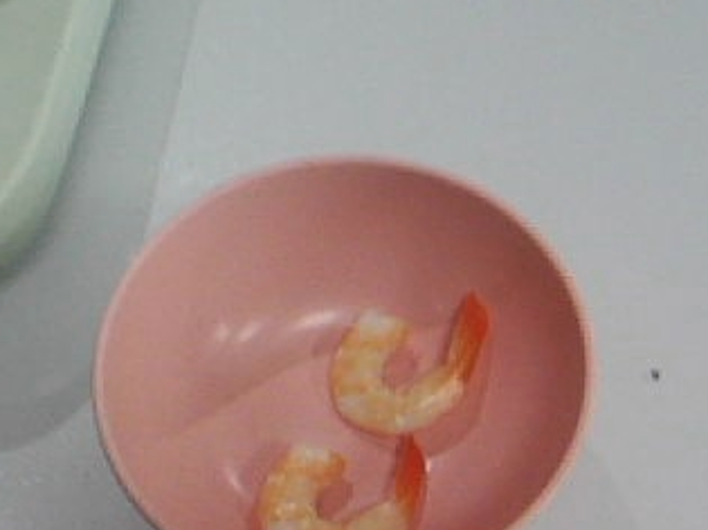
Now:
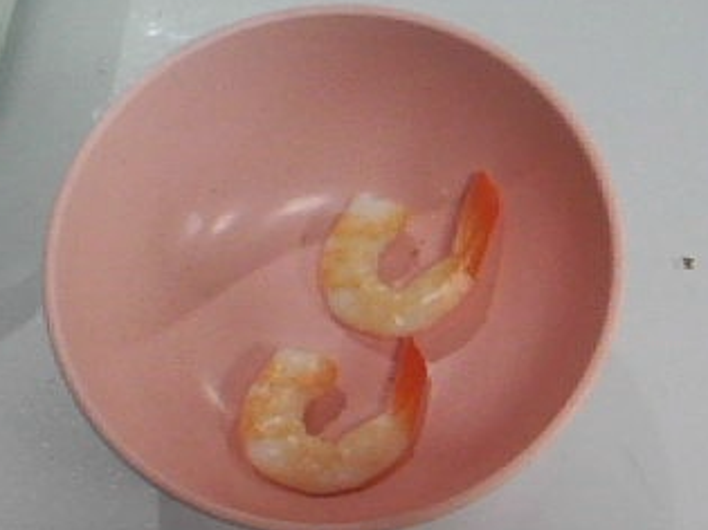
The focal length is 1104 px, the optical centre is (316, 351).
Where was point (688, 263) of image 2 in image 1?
[656, 375]
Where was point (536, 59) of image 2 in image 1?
[518, 200]
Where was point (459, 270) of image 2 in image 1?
[453, 377]
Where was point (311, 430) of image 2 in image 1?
[322, 514]
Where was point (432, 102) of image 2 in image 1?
[428, 233]
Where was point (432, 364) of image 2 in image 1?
[430, 459]
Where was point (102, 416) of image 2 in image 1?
[141, 494]
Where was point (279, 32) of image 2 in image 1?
[298, 173]
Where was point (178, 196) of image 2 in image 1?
[207, 310]
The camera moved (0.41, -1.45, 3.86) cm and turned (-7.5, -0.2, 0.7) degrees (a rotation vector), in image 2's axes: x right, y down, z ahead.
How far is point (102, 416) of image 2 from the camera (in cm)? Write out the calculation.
Same point in image 1: (141, 494)
Lens distortion: small
Corrected for the turn = (141, 494) rotated by (7.5, 0.2, -0.7) degrees = (147, 351)
Disparity in y = 351 − 416 = -65 px
Pixels from centre = 351 − 351 = 0 px
Depth = (focal length × move down − pixels from centre × move ahead) / disparity = (1104 × (-1.45) − 0 × 3.86) / (-65) = (-1600.8 − 0) / (-65) = -1600.8 / (-65) = 24.6 cm
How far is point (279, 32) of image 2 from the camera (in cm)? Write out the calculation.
Same point in image 1: (298, 173)
Lens distortion: small
Corrected for the turn = (298, 173) rotated by (7.5, 0.2, -0.7) degrees = (298, 21)
Disparity in x = 298 − 279 = 19 px
Pixels from centre = 298 − 316 = -18 px
Depth = (focal length × move right − pixels from centre × move ahead) / disparity = (1104 × 0.41 − (-18) × 3.86) / 19 = (452.64 − (-69.48)) / 19 = 522.12 / 19 = 27.5 cm
